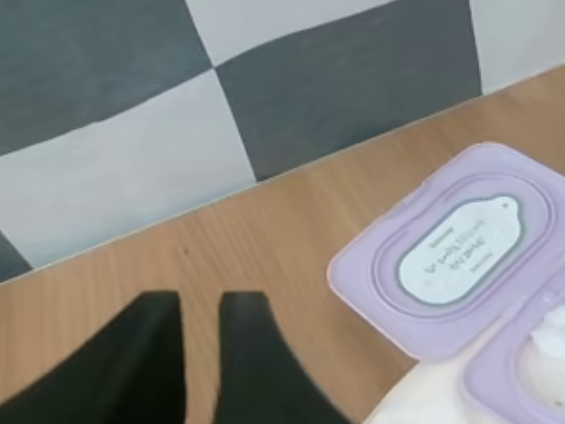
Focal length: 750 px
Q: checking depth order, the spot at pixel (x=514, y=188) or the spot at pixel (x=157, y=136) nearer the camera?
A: The spot at pixel (x=514, y=188).
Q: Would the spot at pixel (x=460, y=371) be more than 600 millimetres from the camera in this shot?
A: No.
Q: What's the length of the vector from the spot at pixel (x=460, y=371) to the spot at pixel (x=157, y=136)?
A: Approximately 224 millimetres.
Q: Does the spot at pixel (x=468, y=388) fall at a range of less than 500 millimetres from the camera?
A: Yes.
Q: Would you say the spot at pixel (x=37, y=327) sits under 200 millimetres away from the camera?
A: No.
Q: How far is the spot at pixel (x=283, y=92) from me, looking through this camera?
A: Approximately 437 millimetres.
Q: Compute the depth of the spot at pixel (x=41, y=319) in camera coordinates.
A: Approximately 441 millimetres.
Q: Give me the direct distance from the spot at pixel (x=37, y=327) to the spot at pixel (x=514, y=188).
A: Approximately 278 millimetres.
